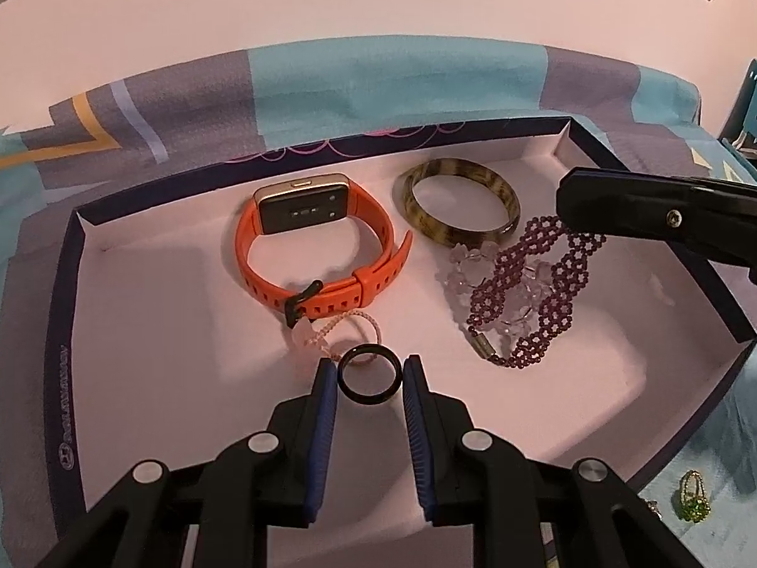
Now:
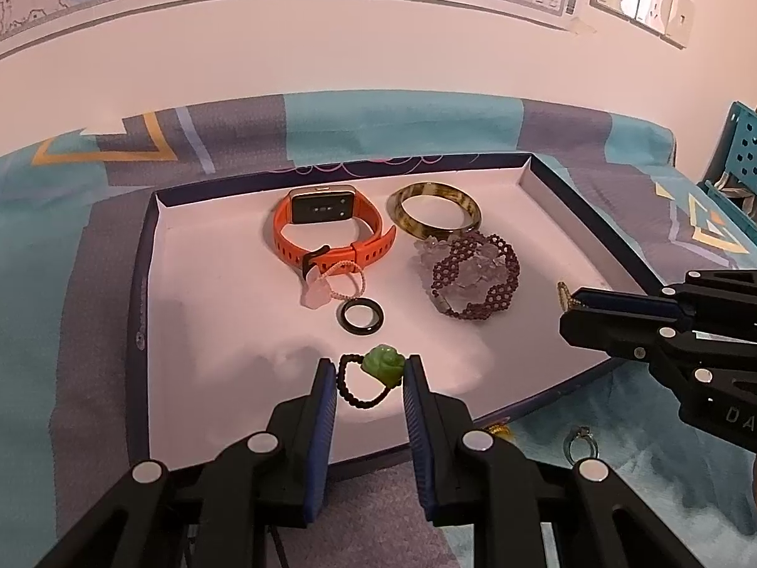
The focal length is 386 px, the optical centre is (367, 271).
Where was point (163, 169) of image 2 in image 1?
[106, 161]
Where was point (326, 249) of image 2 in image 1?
[318, 287]
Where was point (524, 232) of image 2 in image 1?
hidden
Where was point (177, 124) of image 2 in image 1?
[112, 103]
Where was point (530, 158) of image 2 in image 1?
[569, 123]
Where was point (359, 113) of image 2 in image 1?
[347, 66]
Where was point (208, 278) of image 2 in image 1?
[153, 330]
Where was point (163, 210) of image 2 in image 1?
[91, 229]
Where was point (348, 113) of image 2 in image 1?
[333, 67]
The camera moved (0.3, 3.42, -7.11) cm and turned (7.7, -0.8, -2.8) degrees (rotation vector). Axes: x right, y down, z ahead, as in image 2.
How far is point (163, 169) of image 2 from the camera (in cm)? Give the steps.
In image 1: (106, 161)
Lens distortion: too large to triangulate
Depth by eye ≈ 29.7 cm
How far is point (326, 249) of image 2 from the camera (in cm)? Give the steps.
In image 1: (318, 287)
Lens distortion: small
Without the rotation = (318, 287) rotated by (-7.7, 0.8, 2.8) degrees = (321, 337)
Disparity in y = 337 - 249 = 88 px
Pixels from centre = 337 - 271 = 66 px
Depth = (focal length · move down - pixels from centre · move ahead) / disparity = (386 · 3.42 - 66 · (-7.11)) / 88 = (1320.12 - (-469.26)) / 88 = 1789.38 / 88 = 20.3 cm
